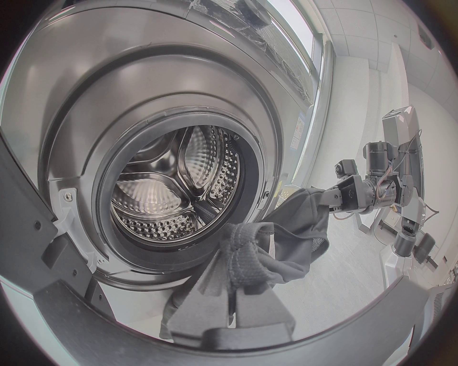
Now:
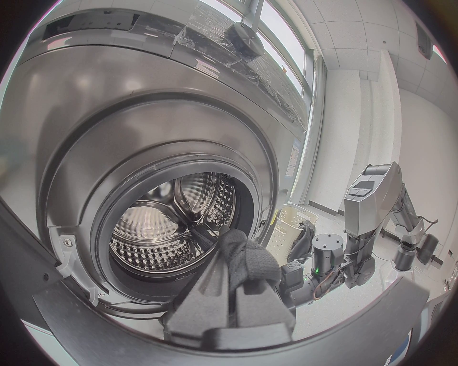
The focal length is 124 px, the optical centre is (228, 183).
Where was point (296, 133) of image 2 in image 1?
[302, 106]
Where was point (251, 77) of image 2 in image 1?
[258, 43]
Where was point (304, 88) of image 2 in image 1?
[311, 71]
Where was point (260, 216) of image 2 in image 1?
[264, 186]
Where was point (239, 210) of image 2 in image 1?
[243, 180]
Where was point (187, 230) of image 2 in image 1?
[190, 205]
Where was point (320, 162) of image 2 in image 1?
[324, 148]
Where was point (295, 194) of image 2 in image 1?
[298, 176]
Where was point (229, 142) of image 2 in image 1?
[237, 100]
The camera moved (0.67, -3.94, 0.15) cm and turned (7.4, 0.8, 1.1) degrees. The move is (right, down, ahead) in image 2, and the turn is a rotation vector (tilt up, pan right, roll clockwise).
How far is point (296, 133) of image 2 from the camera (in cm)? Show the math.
In image 1: (302, 106)
Lens distortion: too large to triangulate
Depth by eye ≈ 28.9 cm
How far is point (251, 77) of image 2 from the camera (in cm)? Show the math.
In image 1: (258, 43)
Lens distortion: too large to triangulate
Depth by eye ≈ 13.7 cm
